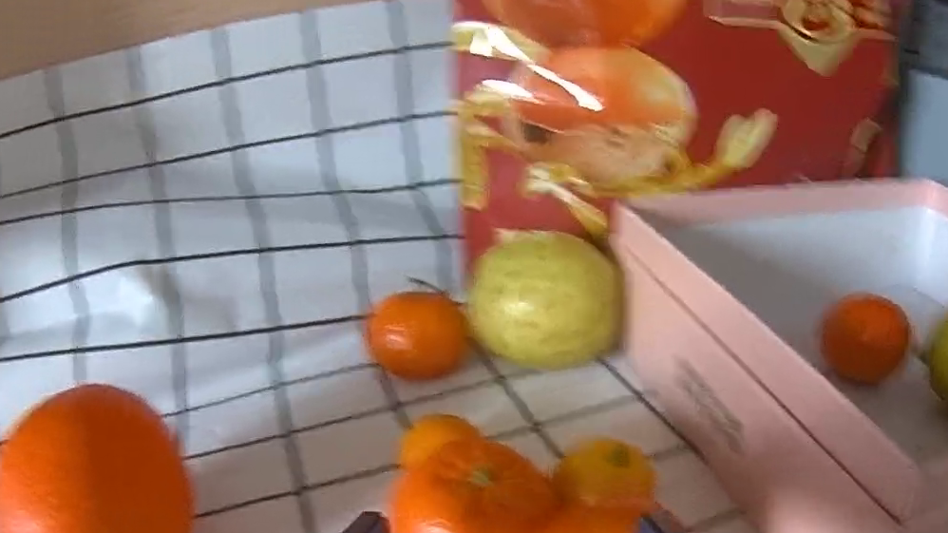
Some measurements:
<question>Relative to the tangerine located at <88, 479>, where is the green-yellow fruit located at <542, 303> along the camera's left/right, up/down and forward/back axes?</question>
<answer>Right 13.5 cm / up 5.6 cm / forward 11.2 cm.</answer>
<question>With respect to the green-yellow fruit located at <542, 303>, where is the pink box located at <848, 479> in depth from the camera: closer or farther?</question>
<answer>Closer.</answer>
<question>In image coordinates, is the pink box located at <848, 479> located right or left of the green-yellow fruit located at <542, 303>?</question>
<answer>Right.</answer>
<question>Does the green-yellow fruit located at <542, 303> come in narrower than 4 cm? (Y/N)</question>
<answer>N.</answer>
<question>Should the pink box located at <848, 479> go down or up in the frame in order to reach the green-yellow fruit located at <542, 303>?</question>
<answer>Up.</answer>
